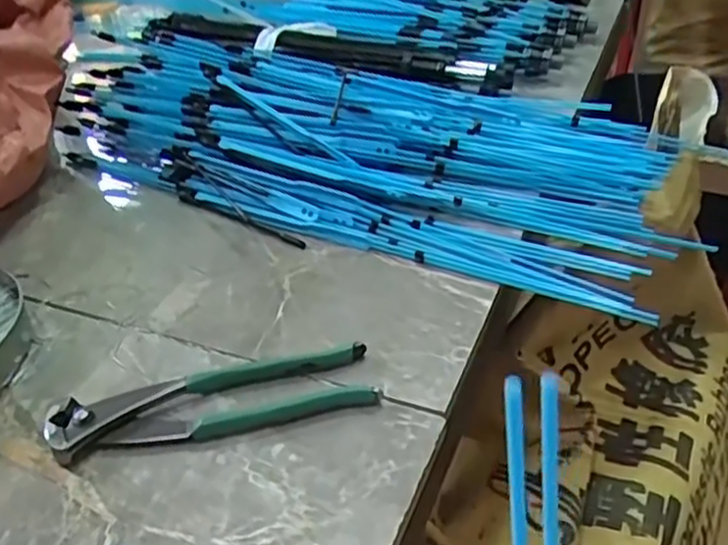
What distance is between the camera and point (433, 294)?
43.7 cm

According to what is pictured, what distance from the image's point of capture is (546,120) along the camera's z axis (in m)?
0.58

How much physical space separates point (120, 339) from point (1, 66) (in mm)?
250

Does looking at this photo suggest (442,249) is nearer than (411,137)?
Yes

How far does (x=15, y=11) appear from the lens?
22.16 inches

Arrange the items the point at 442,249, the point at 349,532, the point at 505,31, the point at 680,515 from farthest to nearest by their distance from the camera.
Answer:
1. the point at 505,31
2. the point at 680,515
3. the point at 442,249
4. the point at 349,532

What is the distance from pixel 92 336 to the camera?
0.42 meters

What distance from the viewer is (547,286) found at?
1.420 feet

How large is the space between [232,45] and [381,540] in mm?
510

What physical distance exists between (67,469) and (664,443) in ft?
1.75

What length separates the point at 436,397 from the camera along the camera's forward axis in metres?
0.37

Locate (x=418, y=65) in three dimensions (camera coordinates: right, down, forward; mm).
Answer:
(49, -186, 646)

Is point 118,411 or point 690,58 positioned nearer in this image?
point 118,411

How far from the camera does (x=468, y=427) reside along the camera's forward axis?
674 millimetres

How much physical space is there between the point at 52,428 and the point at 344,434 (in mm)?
139

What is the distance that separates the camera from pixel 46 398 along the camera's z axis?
38.0 centimetres

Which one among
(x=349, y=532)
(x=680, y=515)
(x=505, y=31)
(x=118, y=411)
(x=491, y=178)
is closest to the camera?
(x=349, y=532)

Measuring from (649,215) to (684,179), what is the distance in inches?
1.56

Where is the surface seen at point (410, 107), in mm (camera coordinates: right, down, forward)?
(36, -127, 556)

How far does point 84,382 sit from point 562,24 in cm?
57.9

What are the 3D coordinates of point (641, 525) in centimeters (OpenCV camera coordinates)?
(22.6, 20.7, 58.9)

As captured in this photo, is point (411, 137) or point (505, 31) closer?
point (411, 137)

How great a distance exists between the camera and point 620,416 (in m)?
0.70
